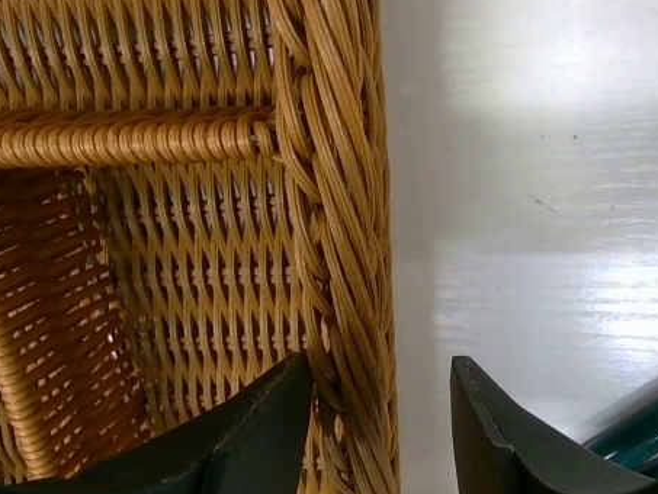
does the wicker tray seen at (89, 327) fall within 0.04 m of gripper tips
no

